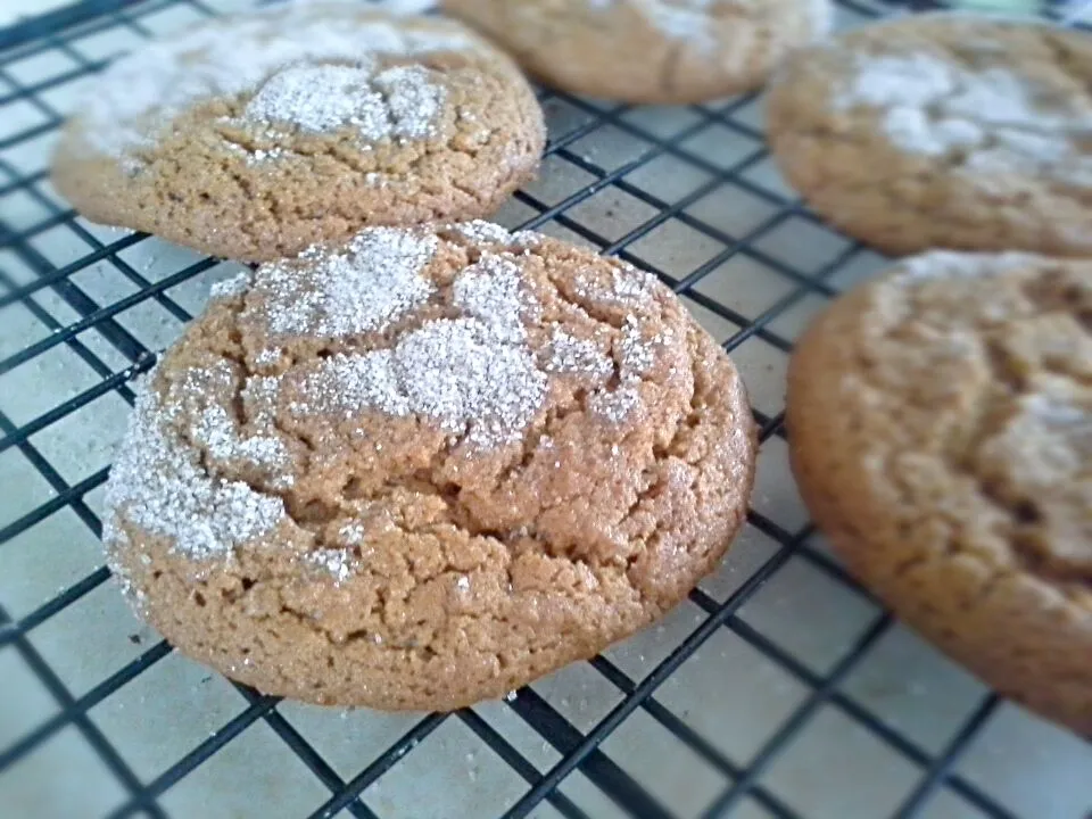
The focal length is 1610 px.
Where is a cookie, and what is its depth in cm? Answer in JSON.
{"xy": [427, 469], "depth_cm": 18.9}
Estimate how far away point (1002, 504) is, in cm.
18.1
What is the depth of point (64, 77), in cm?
25.3
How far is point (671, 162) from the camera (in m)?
0.241
